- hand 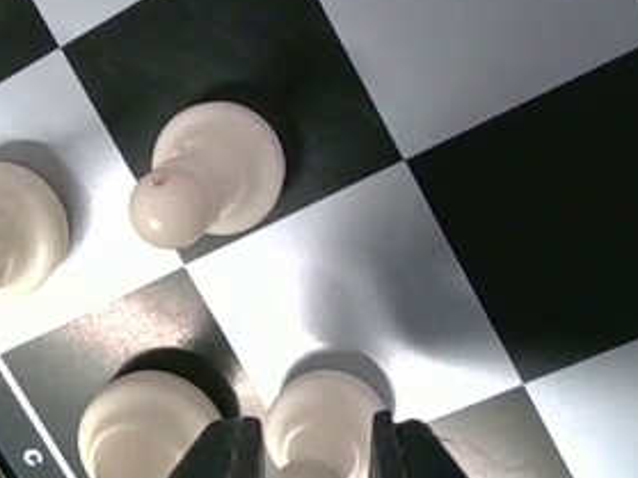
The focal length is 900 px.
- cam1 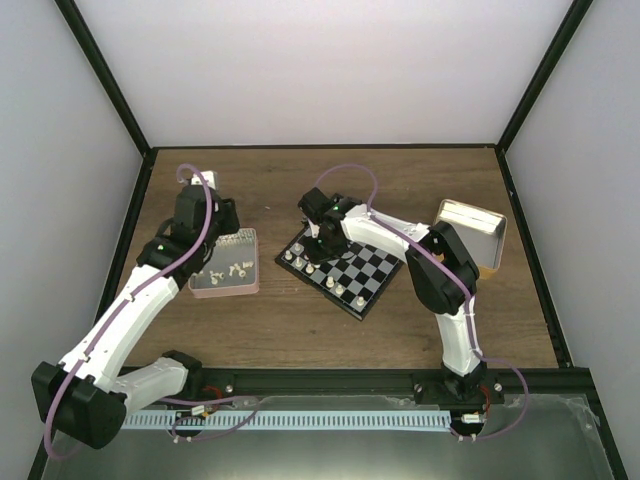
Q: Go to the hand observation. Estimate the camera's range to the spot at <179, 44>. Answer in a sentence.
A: Seen from the camera, the spot at <179, 44> lies at a depth of 105 mm.
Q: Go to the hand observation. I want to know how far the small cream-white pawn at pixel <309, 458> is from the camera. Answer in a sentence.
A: The z-distance from the camera to the small cream-white pawn at pixel <309, 458> is 102 mm.
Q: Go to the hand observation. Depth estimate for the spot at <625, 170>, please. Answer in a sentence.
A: The spot at <625, 170> sits 101 mm from the camera.
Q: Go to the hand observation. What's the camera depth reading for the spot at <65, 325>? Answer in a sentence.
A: The camera is separated from the spot at <65, 325> by 121 mm.
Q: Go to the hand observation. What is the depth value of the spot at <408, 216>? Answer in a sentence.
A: In camera coordinates, the spot at <408, 216> has a depth of 108 mm.
